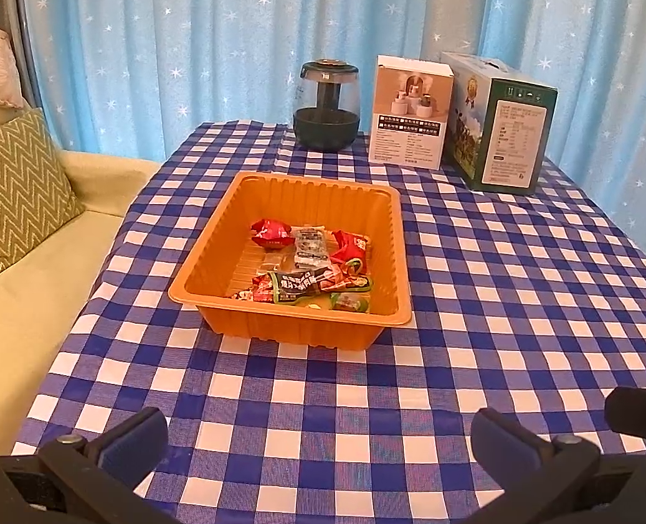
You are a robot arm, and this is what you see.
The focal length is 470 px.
range to the spot at (179, 366) = 0.407 meters
measured distance the spot at (261, 70) to the spot at (276, 39) = 0.096 meters
the spot at (261, 70) depth estimate = 1.112 meters
